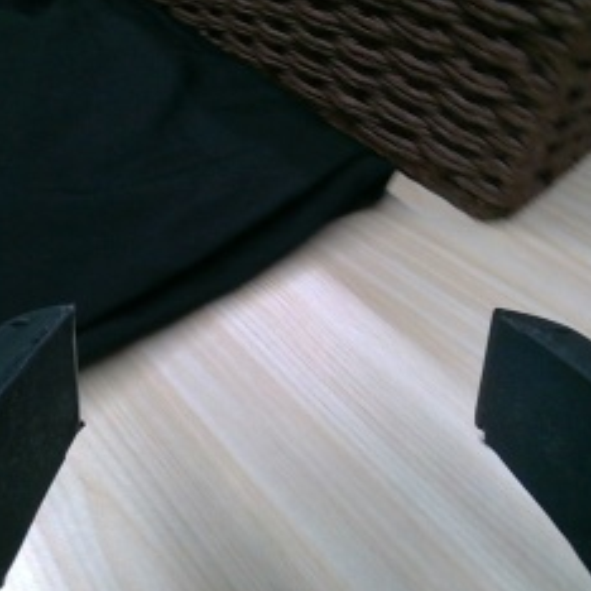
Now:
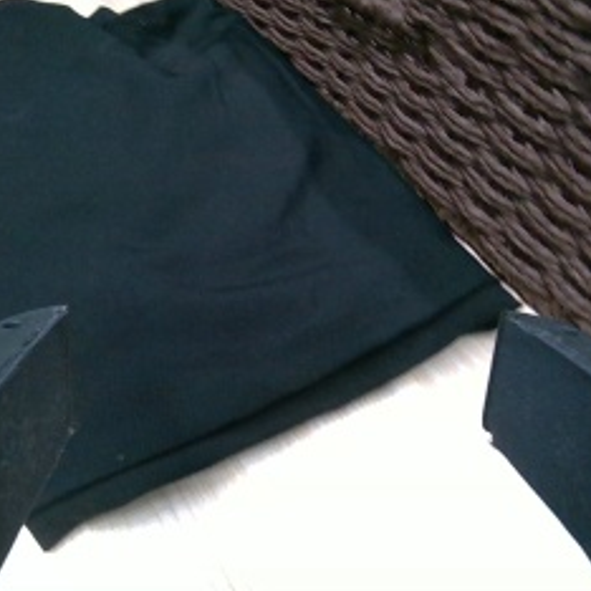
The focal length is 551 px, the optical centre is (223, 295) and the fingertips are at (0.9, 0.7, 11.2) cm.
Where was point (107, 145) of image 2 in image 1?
out of view
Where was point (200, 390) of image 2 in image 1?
[89, 281]
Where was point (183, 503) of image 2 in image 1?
[89, 400]
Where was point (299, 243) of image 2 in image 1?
[177, 146]
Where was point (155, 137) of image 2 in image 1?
[28, 73]
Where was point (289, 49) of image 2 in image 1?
out of view
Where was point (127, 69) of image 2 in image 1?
out of view
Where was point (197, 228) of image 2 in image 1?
[75, 142]
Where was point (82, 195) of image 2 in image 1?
out of view
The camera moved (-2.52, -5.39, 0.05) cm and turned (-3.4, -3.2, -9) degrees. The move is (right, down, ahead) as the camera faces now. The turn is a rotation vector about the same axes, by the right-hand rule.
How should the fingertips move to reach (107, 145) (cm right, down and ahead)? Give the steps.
In image 1: out of view, so can't triangulate
Depth by eye ≈ 23.6 cm
Right of the camera = (x − centre x) × depth ÷ focal length = (107 − 223) × 23.6 ÷ 551 = -5.0 cm
Down from the camera = (y − centre y) × depth ÷ focal length = (145 − 295) × 23.6 ÷ 551 = -6.4 cm
From the fingertips = (right, down, depth) − fingertips = (-5.0, -6.4, 23.6) − (0.9, 0.7, 11.2) = (-5.9, -7.1, 12.4) cm
Between the fingers? no
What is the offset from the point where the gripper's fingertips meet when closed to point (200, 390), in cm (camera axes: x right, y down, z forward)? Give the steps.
In image 1: (89, 281)
Lens distortion: small
With the camera's turn undone = (89, 281) rotated by (3.4, 3.2, 9) degrees = (127, 230)
Disparity in y = 230 − 390 = -160 px
Pixels from centre = 230 − 295 = -65 px
Depth = (focal length × move down − pixels from centre × move ahead) ÷ disparity = (551 × (-5.39) − (-65) × 0.05) ÷ (-160) = (-2969.89 − (-3.25)) ÷ (-160) = -2966.64 ÷ (-160) = 18.5 cm
Right of the camera = (x − centre x) × depth ÷ focal length = (200 − 223) × 18.5 ÷ 551 = -0.8 cm
Down from the camera = (y − centre y) × depth ÷ focal length = (390 − 295) × 18.5 ÷ 551 = 3.2 cm
From the fingertips = (right, down, depth) − fingertips = (-0.8, 3.2, 18.5) − (0.9, 0.7, 11.2) = (-1.7, 2.5, 7.3) cm
Between the fingers? no
